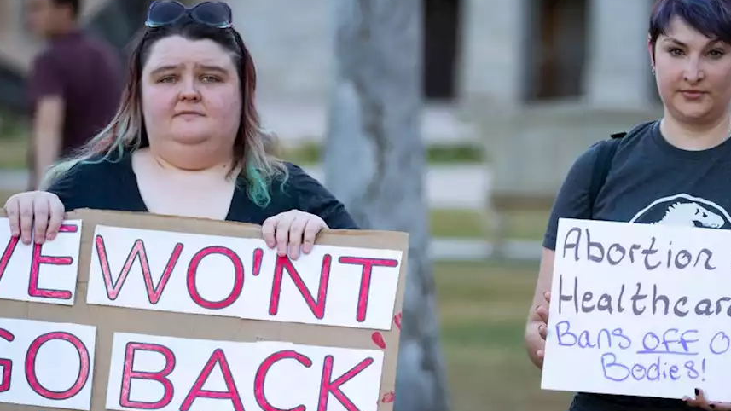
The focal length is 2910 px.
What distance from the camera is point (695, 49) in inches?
229

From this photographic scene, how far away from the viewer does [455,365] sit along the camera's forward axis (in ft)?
60.6

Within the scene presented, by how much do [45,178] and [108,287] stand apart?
38cm

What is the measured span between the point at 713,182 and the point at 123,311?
1.30m

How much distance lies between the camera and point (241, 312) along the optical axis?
6.21m

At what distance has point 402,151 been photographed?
13.6m

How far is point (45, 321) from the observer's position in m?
6.23

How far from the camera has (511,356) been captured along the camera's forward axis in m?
19.1

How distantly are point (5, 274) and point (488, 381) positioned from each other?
11.5 meters

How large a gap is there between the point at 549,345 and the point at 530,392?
11.2m

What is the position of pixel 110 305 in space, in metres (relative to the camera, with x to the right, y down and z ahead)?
(-0.55, 0.21, 6.23)

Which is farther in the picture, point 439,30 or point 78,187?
point 439,30

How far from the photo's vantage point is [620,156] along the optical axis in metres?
6.12

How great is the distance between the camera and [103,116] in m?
14.2

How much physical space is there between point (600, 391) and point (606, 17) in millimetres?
57185

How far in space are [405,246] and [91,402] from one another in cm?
75

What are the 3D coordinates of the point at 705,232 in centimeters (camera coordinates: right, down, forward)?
(68, 5, 581)

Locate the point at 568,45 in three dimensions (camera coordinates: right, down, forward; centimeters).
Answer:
(467, -368, 6686)

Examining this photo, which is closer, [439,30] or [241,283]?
[241,283]

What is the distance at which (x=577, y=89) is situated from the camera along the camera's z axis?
220 ft
